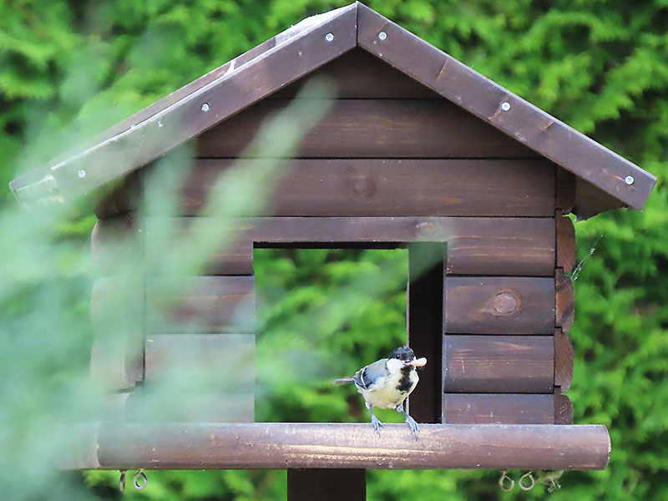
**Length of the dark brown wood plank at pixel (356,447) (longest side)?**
approximately 0.50 m

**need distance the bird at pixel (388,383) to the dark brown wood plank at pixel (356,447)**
approximately 0.19 m

